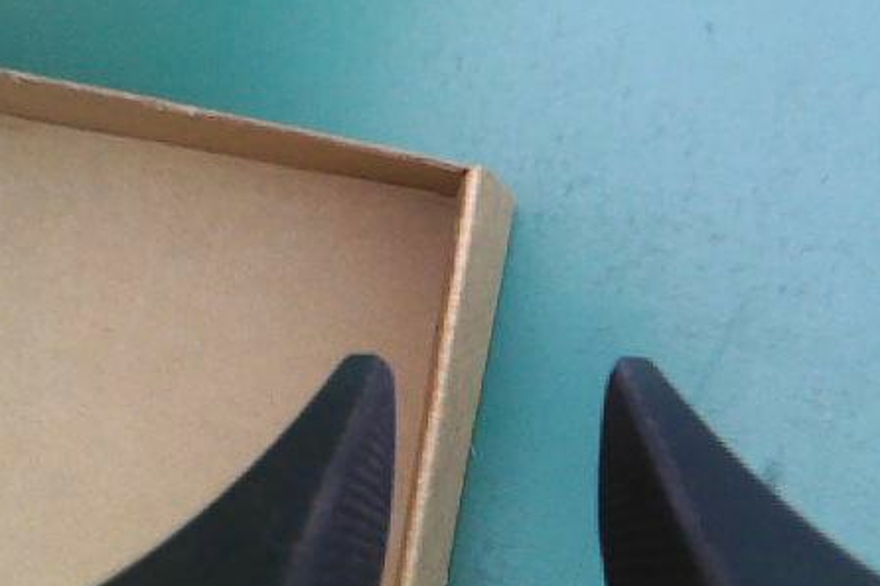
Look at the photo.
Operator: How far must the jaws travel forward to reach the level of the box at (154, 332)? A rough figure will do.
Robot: 19 cm.
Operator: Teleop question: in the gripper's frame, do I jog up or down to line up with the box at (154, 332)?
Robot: Down.
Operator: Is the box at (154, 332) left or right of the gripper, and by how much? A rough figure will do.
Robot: 11 cm to the left.
